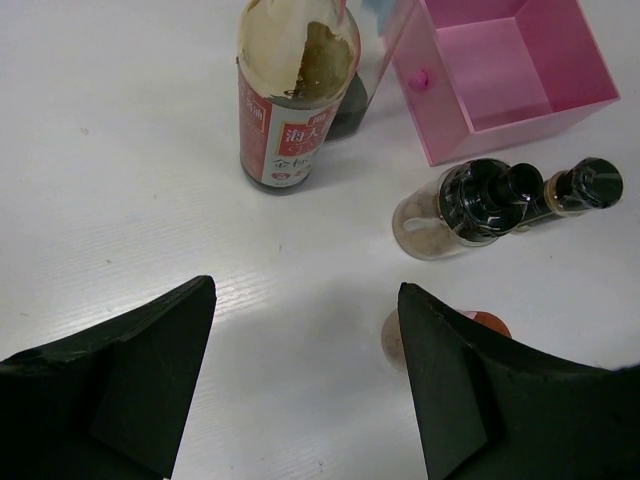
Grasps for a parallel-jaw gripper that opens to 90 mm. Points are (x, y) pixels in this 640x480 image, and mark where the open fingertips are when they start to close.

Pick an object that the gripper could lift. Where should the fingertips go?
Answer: [[466, 148], [519, 245]]

